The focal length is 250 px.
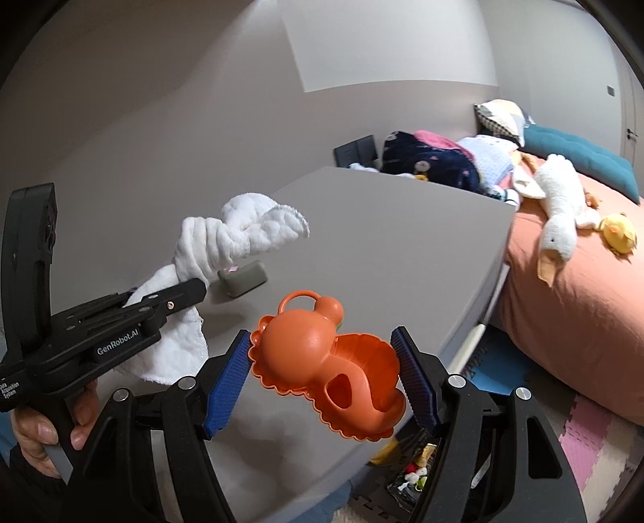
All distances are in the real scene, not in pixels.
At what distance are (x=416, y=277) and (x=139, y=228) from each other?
19.73 inches

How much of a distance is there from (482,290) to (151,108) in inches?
24.24

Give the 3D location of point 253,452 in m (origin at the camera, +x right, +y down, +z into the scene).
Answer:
(-0.057, 0.150, 0.157)

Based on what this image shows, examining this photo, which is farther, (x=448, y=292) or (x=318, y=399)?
(x=448, y=292)

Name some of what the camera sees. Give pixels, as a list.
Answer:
- bed (584, 306)

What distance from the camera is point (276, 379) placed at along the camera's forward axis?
0.315ft

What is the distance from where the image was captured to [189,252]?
0.527 feet

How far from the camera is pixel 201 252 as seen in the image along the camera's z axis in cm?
16.6

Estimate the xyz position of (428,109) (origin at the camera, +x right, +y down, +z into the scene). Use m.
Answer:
(0.470, -0.715, 0.848)

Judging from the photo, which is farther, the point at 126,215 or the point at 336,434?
the point at 126,215

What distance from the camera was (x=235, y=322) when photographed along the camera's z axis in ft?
0.909

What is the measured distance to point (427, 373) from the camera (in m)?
0.079

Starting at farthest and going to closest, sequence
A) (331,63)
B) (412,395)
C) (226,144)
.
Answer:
(331,63)
(226,144)
(412,395)

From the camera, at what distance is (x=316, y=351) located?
99mm

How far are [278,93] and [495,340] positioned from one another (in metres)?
1.168

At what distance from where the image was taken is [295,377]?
9.5cm

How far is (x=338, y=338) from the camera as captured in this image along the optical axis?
109mm

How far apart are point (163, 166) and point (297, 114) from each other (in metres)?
0.340
